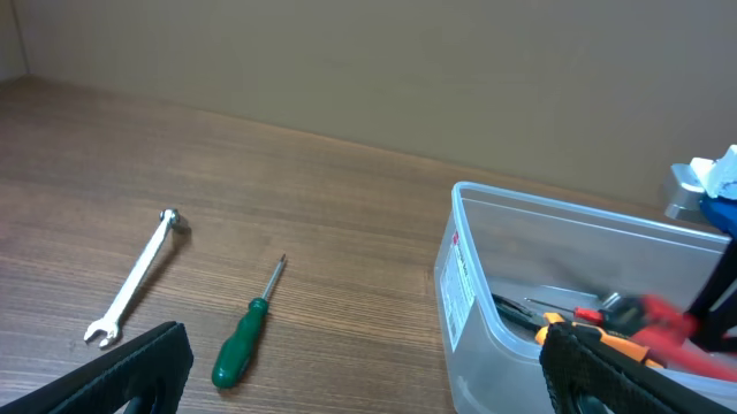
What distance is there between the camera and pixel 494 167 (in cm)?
62.8

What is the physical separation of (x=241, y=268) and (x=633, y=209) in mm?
631

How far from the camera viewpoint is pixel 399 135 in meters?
0.607

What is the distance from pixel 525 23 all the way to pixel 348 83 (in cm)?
26.2

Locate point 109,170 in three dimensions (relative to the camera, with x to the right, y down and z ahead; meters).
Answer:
(-0.290, -0.042, 0.414)

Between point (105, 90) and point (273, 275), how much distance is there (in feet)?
1.598

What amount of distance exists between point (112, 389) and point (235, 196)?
37.4 centimetres

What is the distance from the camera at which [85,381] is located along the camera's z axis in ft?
0.207

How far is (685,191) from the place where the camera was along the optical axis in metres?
0.217

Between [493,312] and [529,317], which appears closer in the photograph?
[493,312]

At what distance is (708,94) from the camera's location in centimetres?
54.6

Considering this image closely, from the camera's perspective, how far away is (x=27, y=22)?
54.4 cm

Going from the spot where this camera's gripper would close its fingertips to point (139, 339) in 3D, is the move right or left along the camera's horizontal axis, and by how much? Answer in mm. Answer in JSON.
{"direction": "left", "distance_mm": 48}

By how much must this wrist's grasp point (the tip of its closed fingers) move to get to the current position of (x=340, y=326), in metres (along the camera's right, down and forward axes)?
(-0.023, 0.062, 0.208)

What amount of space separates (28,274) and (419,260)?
33.3 cm

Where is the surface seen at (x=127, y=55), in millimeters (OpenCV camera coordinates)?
(-368, -232, 562)

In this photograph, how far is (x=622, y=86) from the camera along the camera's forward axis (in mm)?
547

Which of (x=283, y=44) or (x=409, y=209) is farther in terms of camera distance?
(x=283, y=44)

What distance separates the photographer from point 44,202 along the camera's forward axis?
351 mm

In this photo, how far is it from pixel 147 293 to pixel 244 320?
0.084 meters

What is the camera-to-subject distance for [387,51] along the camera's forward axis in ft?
1.774

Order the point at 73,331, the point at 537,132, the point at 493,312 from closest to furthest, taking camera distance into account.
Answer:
1. the point at 493,312
2. the point at 73,331
3. the point at 537,132

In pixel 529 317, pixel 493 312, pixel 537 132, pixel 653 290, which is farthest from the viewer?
pixel 537 132

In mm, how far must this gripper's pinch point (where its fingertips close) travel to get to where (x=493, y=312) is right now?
142

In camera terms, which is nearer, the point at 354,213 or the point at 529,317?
the point at 529,317

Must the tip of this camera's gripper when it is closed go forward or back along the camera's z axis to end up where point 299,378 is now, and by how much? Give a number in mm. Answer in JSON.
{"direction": "forward", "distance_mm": 163}

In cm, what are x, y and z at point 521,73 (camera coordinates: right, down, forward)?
(22.2, -19.9, 54.5)
